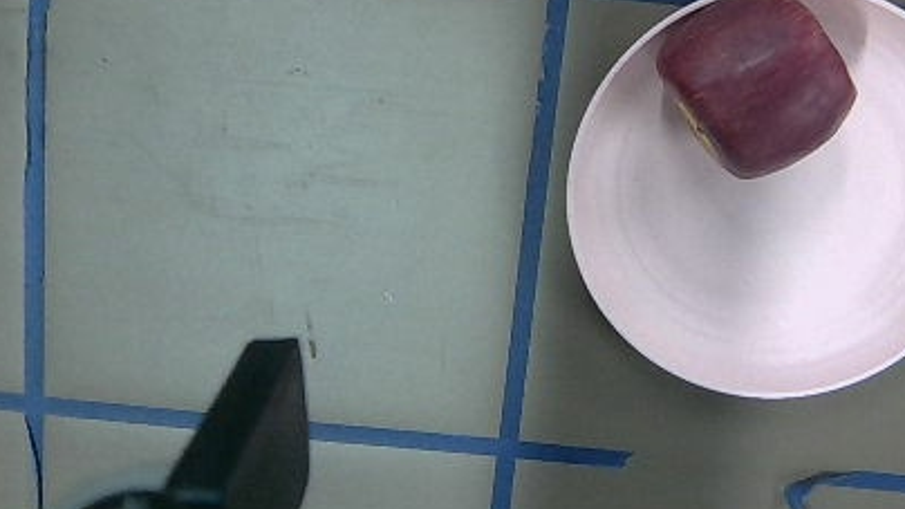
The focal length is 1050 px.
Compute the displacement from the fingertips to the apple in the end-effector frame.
6.6 centimetres to the right; 0.0 centimetres up; 26.5 centimetres forward
